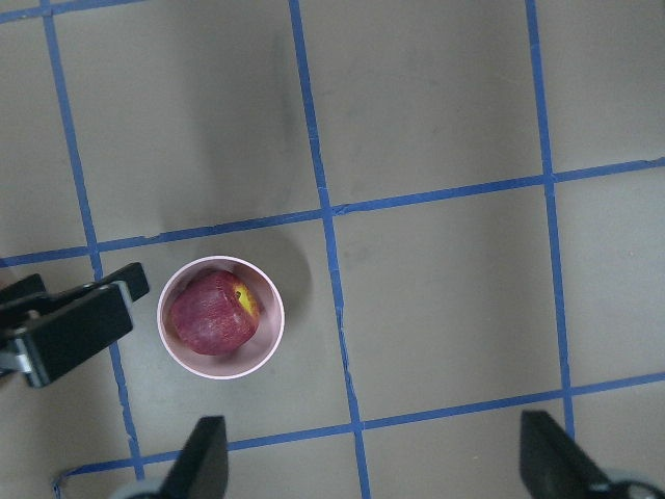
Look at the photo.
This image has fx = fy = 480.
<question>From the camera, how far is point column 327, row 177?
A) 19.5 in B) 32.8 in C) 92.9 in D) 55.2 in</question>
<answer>A</answer>
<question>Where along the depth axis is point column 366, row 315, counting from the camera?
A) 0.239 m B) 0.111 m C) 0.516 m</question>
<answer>C</answer>
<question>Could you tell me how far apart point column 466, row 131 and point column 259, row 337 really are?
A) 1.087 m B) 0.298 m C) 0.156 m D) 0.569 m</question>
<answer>B</answer>
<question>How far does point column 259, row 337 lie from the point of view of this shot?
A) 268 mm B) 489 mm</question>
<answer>B</answer>
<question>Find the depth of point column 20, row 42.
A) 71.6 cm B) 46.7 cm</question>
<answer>B</answer>
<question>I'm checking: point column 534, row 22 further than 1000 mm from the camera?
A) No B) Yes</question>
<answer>A</answer>
